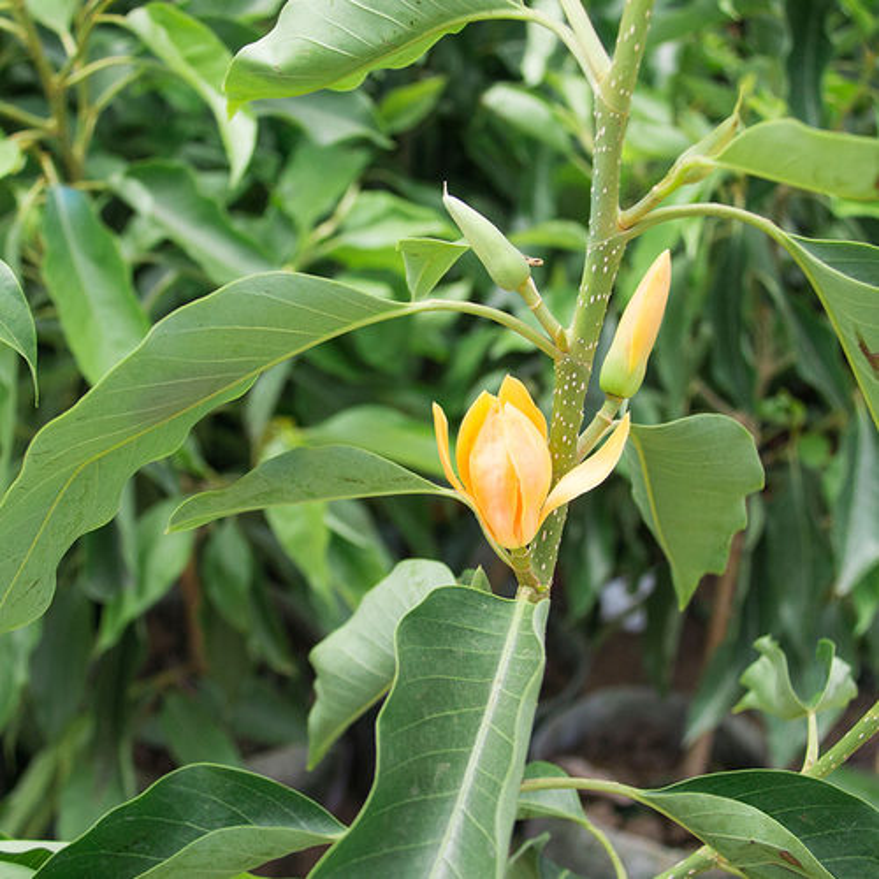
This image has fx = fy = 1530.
Query: Point column 366, row 468 and point column 429, row 656: which is further from the camera?
Result: Point column 366, row 468.
Query: depth from camera for the plant stem located at column 544, row 313
Result: 35.6 centimetres.
Query: How far does the camera sit from the green stem located at column 494, row 317?
Result: 35.8 centimetres.
Query: Give me the range from the camera to the green leaf located at column 303, row 484.
Result: 38.1 centimetres.
Query: Give me the range from the camera to the yellow flower located at column 515, row 464.
Result: 34.0 centimetres.
Query: What is the depth value of the orange petal located at column 526, row 468?
Result: 34.1 centimetres.
Query: How far into the scene is point column 366, row 32, counting from the camera?
Result: 34.3 centimetres.
Query: How far does the camera sit from point column 366, row 484?
Result: 38.2 centimetres.
